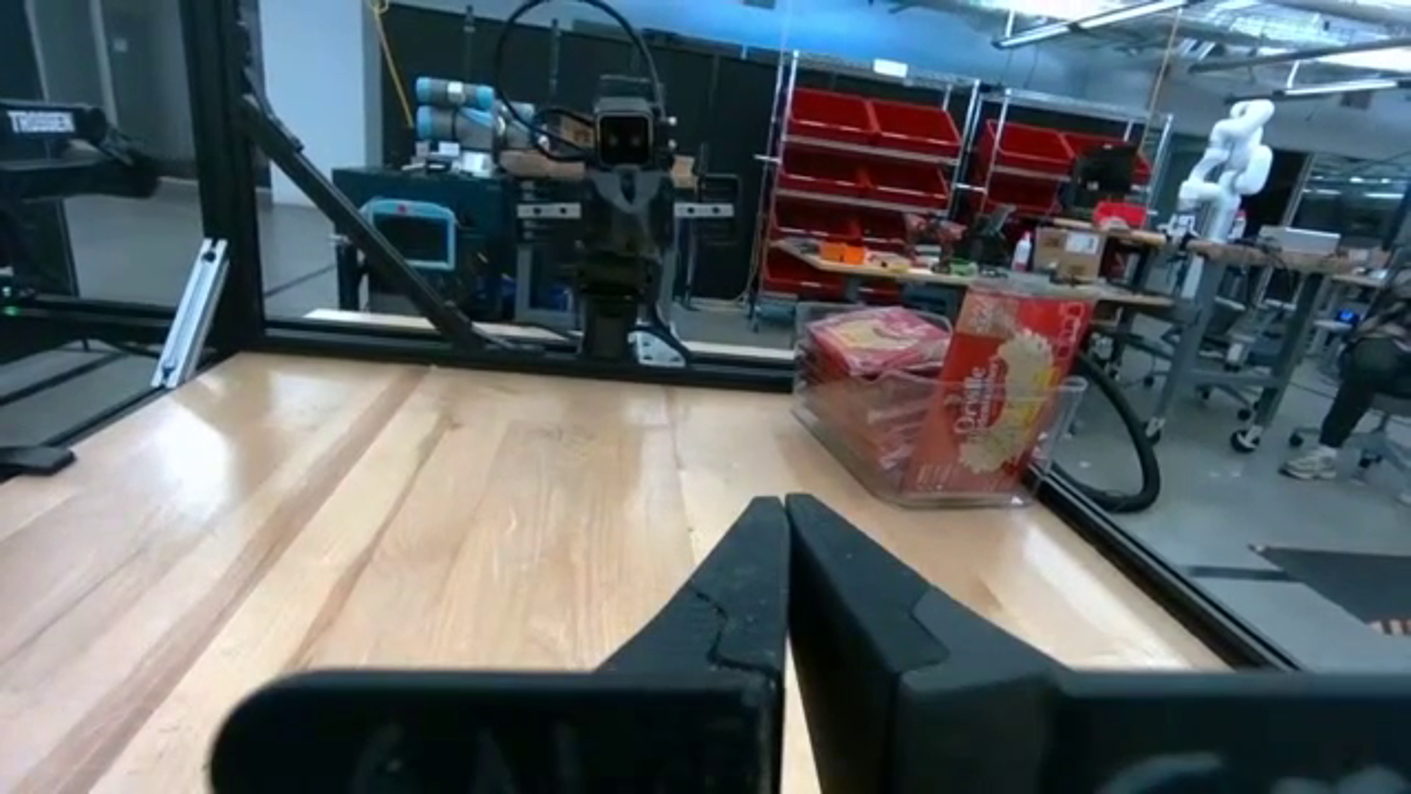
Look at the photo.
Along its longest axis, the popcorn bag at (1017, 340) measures 153 millimeters.
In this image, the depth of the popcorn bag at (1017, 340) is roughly 498 millimeters.
